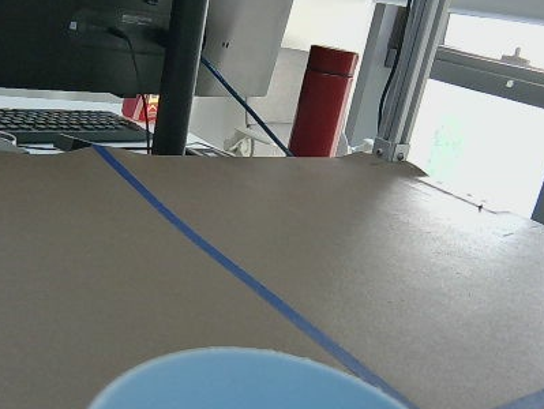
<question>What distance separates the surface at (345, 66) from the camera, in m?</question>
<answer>around 0.782 metres</answer>
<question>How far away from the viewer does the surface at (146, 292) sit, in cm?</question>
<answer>around 35.1 centimetres</answer>
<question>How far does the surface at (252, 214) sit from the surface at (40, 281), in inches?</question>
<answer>around 8.5 inches</answer>
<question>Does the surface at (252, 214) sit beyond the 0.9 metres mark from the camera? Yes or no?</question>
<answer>no</answer>
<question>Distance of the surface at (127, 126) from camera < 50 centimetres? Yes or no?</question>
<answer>no</answer>
